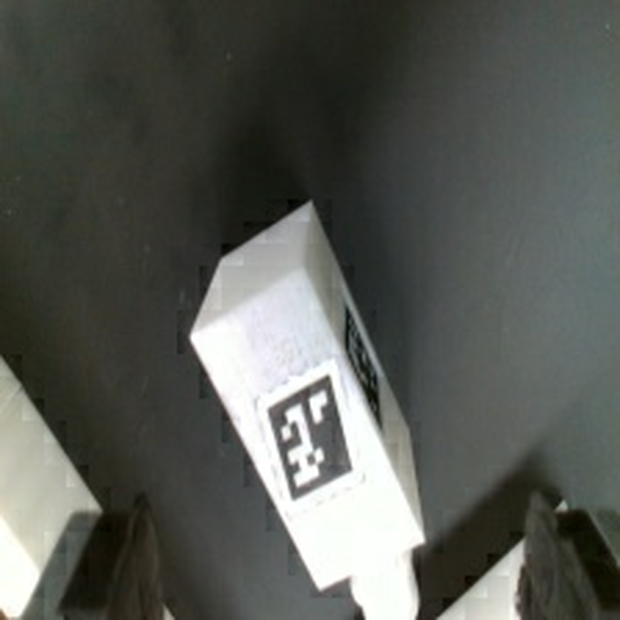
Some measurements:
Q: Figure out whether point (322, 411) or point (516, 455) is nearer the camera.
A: point (322, 411)
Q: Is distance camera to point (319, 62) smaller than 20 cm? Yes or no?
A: yes
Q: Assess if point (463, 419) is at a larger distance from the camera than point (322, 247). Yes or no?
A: yes
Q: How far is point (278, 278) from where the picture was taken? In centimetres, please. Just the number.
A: 11.7
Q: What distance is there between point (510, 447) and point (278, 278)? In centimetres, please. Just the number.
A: 10.2
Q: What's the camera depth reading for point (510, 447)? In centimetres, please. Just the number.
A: 16.4
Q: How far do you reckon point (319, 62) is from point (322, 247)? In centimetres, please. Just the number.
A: 3.3
